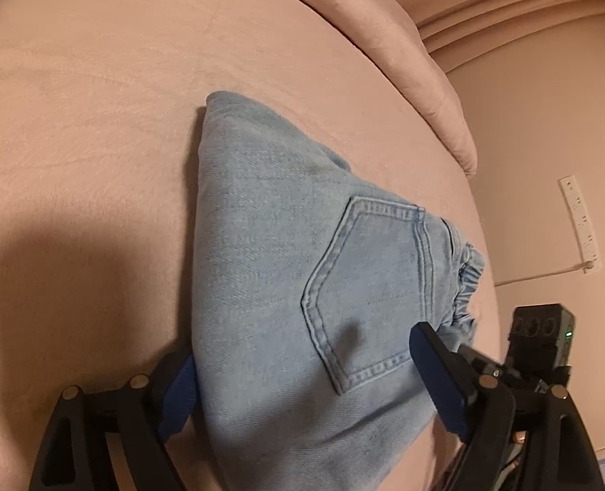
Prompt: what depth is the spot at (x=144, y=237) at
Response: 10.8 centimetres from the camera.

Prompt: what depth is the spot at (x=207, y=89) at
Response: 15.1 centimetres from the camera.

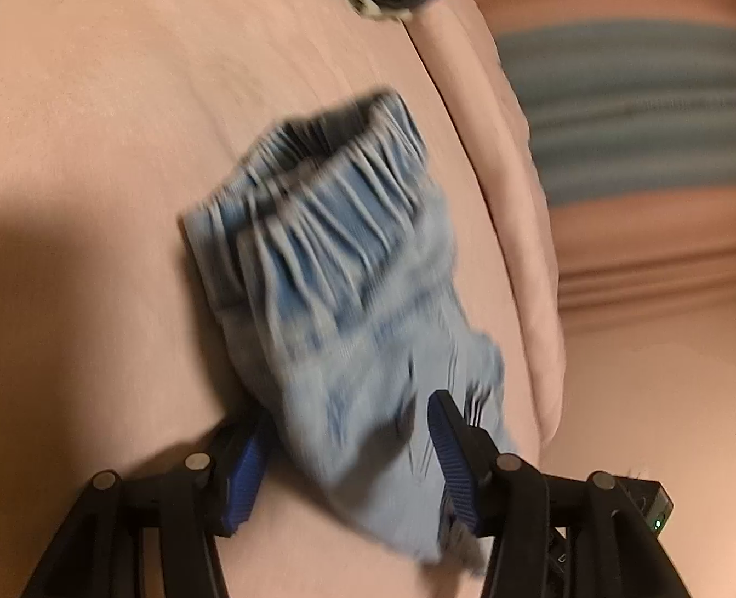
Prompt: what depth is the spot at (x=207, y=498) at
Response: 5.9 centimetres from the camera.

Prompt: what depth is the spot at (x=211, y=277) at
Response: 9.6 centimetres from the camera.

